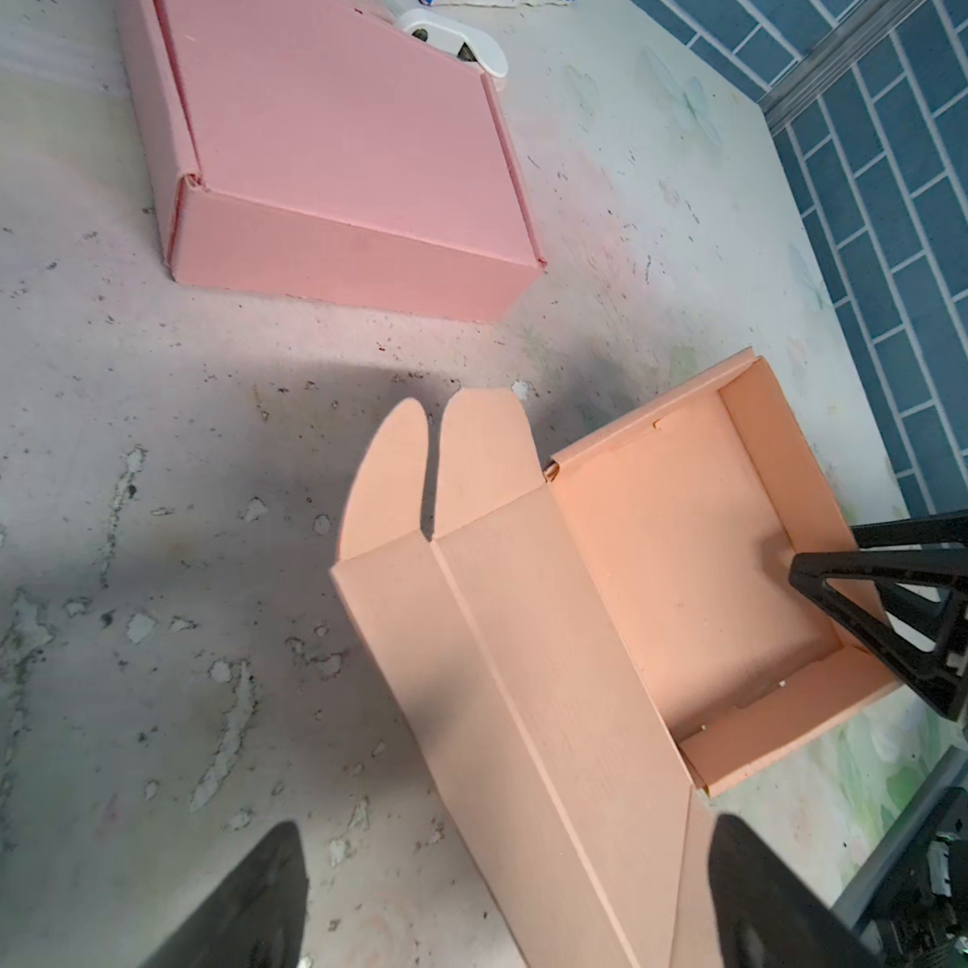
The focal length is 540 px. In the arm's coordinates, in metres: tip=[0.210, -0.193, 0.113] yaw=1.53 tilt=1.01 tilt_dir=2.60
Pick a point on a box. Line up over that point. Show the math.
Box: pixel (332, 166)
Where the gripper would land: (295, 806)
Error right in the picture ≈ -0.028 m, after correcting for the viewing angle (in raw pixels, the point is right of the landing spot)
Error up in the picture ≈ 0.197 m
Picture right, in the arm's axes = (cos(yaw), sin(yaw)) = (cos(1.53), sin(1.53)) = (0.041, 0.999)
Picture up, in the arm's axes = (-sin(yaw), cos(yaw)) = (-0.999, 0.041)
Move = error right × picture right + error up × picture up = -0.028 × (0.041, 0.999) + 0.197 × (-0.999, 0.041) = (-0.198, -0.020) m
Goal = tip + move = (0.210, -0.193) + (-0.198, -0.020) = (0.012, -0.213) m
Length of the move = √((-0.198)² + (-0.020)²) = 0.199 m
Lined up already (within 0.02 m)? 0.199 ≥ 0.02, so no
